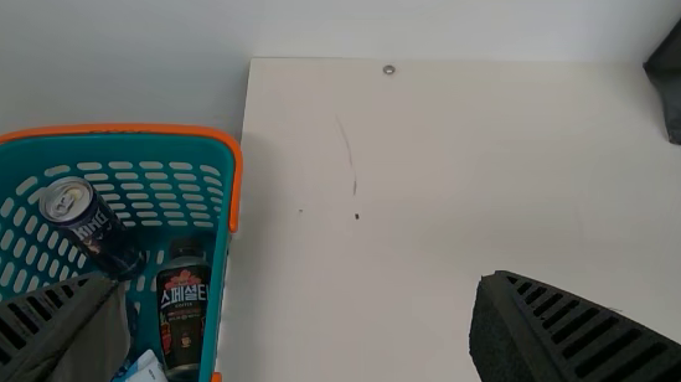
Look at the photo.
line length the basket at x=168, y=176 to the can at x=72, y=206 - 10.4 cm
width (the can at x=72, y=206) - 5.0 cm
estimated depth of the basket - 54.4 cm
